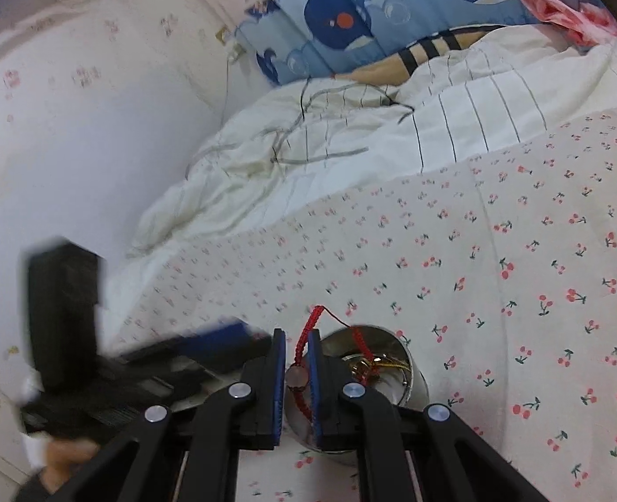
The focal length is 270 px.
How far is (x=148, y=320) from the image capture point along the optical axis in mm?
421

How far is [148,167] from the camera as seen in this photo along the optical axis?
30.33 inches

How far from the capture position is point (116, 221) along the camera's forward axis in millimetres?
676

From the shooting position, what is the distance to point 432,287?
215mm

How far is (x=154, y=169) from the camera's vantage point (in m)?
0.786

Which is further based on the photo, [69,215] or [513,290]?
[69,215]

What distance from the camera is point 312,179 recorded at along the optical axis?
1.763 feet

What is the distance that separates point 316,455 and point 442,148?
1.354 feet

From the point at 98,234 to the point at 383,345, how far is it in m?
0.820

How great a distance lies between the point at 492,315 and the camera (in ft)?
0.524

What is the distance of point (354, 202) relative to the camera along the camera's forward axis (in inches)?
15.20

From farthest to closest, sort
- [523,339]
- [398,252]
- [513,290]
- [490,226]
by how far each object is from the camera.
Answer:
[398,252]
[490,226]
[513,290]
[523,339]

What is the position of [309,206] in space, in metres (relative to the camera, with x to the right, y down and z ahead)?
(0.001, -0.075, 0.456)

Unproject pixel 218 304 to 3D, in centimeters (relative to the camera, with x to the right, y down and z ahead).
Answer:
(-14.1, 8.2, 40.2)

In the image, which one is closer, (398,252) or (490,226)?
(490,226)

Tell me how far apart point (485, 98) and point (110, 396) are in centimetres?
52.4

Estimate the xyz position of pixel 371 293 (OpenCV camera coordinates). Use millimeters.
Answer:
(61, 40, 254)

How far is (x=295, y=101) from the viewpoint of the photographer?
76.7 centimetres

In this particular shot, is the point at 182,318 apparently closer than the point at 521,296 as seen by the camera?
No

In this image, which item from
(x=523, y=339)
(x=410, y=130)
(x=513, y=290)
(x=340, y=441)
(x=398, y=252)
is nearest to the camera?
(x=340, y=441)

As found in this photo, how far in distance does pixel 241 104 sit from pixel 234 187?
0.443 meters

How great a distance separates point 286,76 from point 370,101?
14.00 inches

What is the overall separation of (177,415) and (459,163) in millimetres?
390
